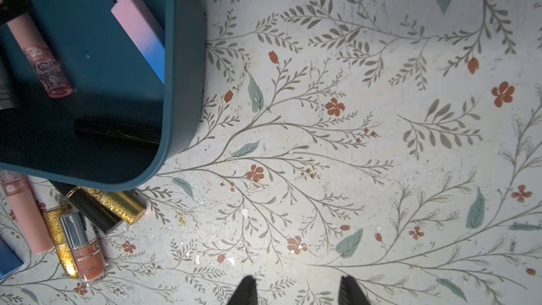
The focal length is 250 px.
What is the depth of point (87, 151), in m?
0.211
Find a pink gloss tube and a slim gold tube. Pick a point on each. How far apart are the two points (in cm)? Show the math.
Pink gloss tube: at (23, 28), depth ~ 19.8 cm
Slim gold tube: at (52, 214), depth ~ 24.6 cm
Gap across the image ~ 15.3 cm
Depth gap = 24.6 - 19.8 = 4.8 cm
Total distance = sqrt(gap across the image**2 + depth gap**2) = sqrt(15.3**2 + 4.8**2) = 16.0 cm
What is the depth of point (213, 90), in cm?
21.7
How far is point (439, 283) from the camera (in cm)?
22.8
